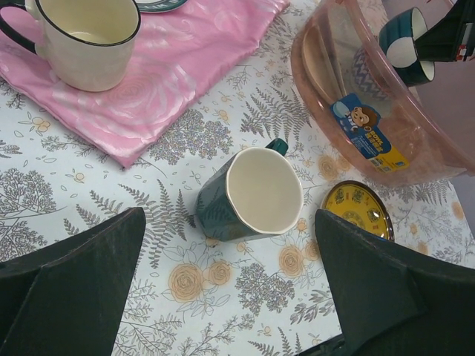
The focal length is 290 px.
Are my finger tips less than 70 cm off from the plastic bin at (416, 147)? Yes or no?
Yes.
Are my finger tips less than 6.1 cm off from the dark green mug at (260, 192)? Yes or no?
No.
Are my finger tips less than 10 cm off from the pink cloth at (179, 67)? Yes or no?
No.
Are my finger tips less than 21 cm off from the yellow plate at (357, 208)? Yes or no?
No.
